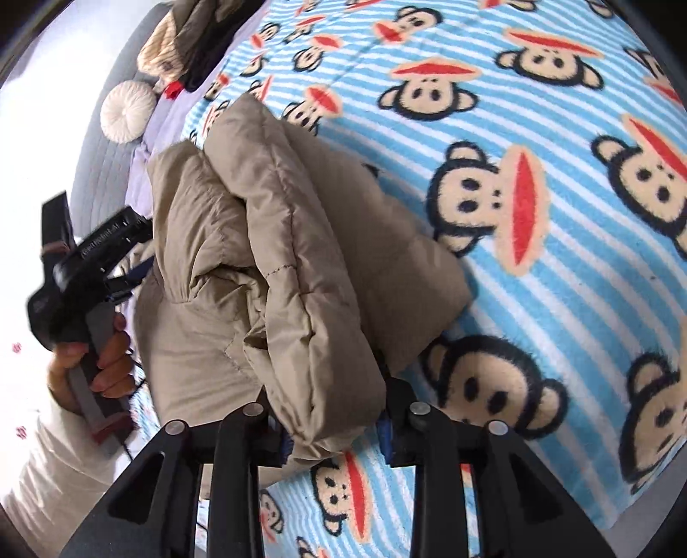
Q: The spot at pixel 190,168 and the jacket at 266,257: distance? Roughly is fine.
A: My estimate is 11 cm.
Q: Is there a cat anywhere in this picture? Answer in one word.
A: No
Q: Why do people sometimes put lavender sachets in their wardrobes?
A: They keep clothes smelling fresh and can help deter moths.
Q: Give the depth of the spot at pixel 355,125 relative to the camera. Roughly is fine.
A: Somewhere near 19 cm.
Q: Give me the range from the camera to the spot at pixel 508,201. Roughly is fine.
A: 11 cm or so.
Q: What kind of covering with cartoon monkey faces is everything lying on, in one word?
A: Blanket
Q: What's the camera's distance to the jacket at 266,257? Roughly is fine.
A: 10 cm, roughly.
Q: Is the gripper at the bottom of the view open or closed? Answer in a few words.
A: Partly open, around tan fabric
